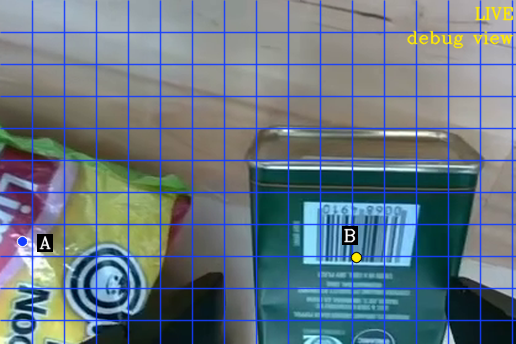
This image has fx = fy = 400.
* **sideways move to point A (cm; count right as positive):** -9
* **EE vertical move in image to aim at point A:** up
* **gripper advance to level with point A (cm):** 1
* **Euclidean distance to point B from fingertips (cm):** 1
